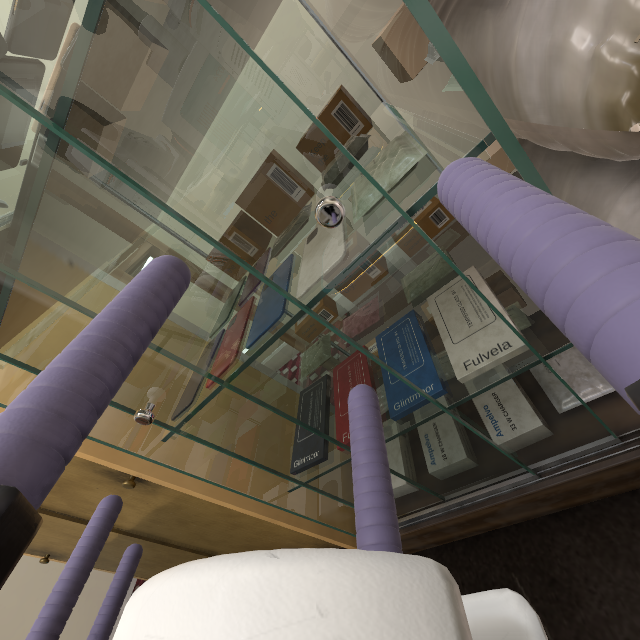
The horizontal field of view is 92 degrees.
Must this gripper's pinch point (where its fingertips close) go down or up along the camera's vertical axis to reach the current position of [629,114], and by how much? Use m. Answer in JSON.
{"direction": "up", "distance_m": 0.079}

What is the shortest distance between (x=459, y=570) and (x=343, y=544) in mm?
260

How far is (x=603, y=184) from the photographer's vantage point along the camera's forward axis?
25.5cm

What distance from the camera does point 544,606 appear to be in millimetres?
469

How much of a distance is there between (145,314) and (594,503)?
0.69 meters

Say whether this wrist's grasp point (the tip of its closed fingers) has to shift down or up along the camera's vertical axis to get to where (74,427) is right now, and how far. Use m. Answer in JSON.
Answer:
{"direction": "down", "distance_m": 0.035}

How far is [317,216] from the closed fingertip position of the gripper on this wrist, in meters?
0.10

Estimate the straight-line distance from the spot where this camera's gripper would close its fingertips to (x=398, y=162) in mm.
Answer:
200

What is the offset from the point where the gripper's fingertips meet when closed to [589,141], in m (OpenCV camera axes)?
(0.142, -0.085, 0.027)

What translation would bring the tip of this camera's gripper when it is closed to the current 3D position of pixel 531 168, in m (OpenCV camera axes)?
(0.134, -0.087, 0.060)

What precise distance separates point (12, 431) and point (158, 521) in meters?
0.81

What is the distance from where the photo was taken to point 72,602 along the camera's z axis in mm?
196

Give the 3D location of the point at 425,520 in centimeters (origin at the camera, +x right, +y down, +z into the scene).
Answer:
(19.5, 37.0, 57.1)

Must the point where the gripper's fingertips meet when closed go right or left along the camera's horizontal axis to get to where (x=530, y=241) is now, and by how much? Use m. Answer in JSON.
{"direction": "right", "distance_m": 0.036}

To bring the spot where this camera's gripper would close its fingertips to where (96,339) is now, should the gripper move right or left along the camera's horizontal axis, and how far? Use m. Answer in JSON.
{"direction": "left", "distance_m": 0.063}

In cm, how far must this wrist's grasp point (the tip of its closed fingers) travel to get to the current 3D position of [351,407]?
6.3

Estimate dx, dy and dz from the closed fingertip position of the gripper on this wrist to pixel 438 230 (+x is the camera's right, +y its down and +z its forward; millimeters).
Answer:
(241, -173, 498)

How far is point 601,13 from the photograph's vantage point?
13.5 cm

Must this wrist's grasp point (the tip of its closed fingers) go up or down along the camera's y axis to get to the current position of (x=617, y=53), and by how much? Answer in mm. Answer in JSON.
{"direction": "up", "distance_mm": 103}

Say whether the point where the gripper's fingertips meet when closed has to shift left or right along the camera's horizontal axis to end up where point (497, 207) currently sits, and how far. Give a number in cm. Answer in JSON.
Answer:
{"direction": "right", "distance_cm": 3.7}
